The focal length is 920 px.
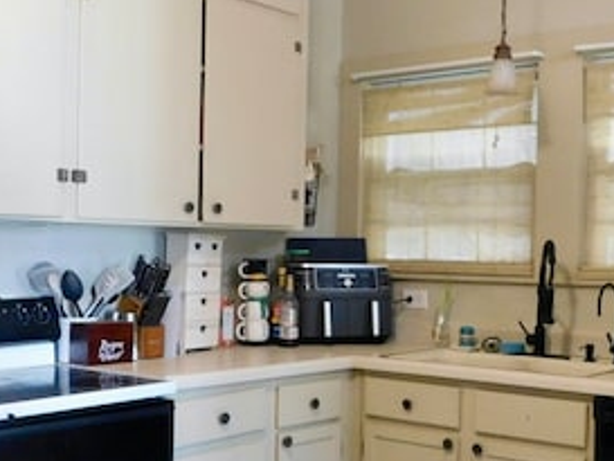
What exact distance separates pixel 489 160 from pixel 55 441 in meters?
2.09

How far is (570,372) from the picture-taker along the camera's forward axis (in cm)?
294

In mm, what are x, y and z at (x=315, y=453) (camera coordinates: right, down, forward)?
(33, 773, 3168)

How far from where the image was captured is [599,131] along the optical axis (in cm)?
339

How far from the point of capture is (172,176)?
125 inches

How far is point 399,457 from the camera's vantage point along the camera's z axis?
317cm

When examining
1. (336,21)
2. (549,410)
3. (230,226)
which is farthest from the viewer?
(336,21)

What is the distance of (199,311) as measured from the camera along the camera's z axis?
3321 millimetres

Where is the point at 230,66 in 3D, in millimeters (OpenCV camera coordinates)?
(-268, -585, 3390)

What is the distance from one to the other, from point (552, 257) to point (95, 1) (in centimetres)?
182

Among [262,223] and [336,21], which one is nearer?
[262,223]

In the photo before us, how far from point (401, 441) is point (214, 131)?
1.28 metres

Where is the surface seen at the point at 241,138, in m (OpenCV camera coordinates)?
(-0.23, -0.33, 3.42)

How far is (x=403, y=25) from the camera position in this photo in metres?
4.02

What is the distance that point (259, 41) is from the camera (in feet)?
11.5

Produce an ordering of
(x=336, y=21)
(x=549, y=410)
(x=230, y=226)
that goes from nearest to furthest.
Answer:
(x=549, y=410) → (x=230, y=226) → (x=336, y=21)

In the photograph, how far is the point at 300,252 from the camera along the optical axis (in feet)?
12.1

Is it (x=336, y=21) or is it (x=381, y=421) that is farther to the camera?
(x=336, y=21)

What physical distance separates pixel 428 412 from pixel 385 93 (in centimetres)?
156

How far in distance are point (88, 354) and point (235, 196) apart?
2.61 ft

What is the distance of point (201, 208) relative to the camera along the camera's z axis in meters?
3.28

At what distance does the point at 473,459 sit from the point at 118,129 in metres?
1.57
